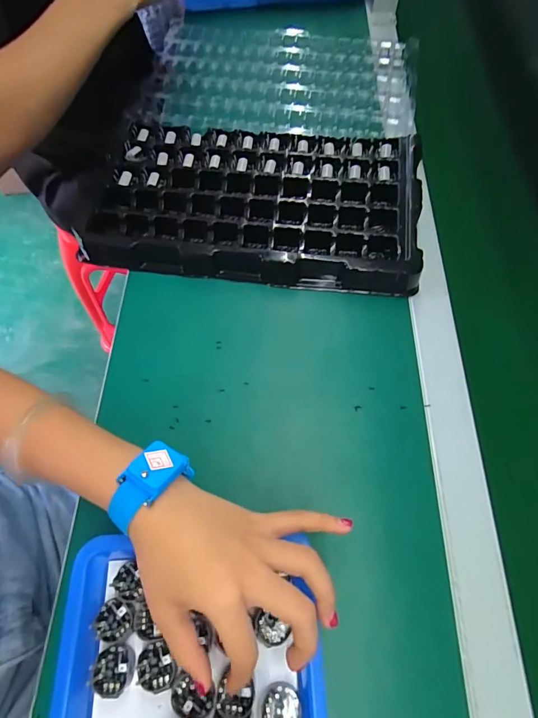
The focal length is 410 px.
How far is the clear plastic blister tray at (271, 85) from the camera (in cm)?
56.9
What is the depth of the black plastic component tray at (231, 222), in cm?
45.3
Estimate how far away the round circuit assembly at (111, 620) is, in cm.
29.5
